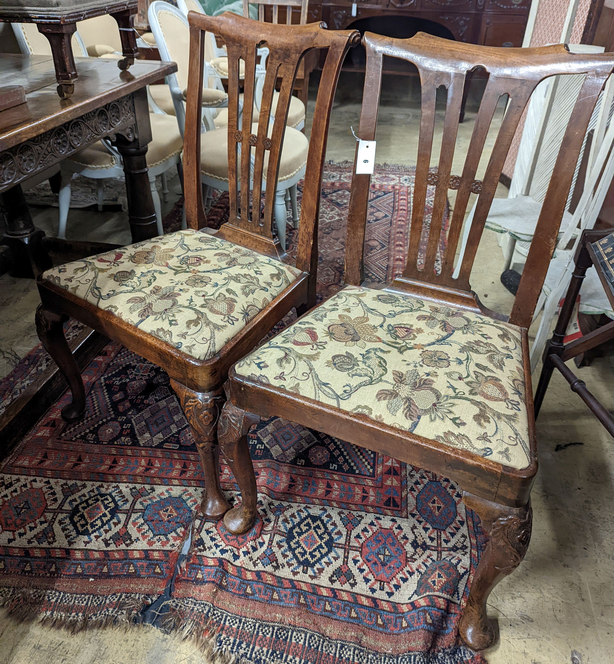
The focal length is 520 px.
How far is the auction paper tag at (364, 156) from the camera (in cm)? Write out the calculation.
Opposite edges: (366, 140), (364, 174)
True span: about 8.2 cm
Apparent span = sqrt((366 - 364)^2 + (174 - 140)^2) = 34 px
Depth = focal length * true span / apparent span = 520 * 8.2 / 34 = 125.4 cm
